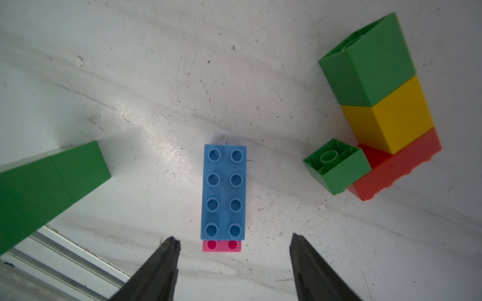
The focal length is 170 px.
<question>Which is in closer range of the fingertips, the green brick located at x=367, y=66 or the blue brick located at x=223, y=216?</question>
<answer>The blue brick.</answer>
